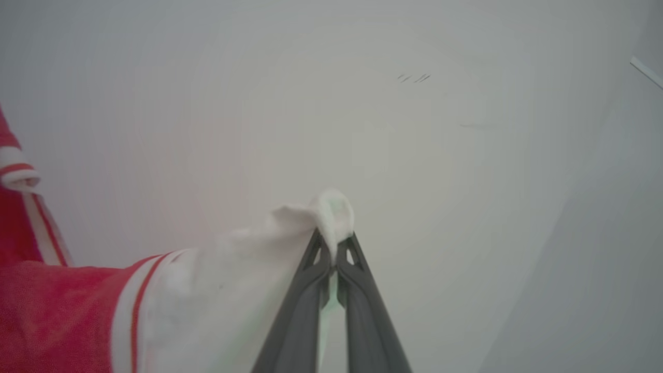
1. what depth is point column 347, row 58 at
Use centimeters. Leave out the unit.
26.3
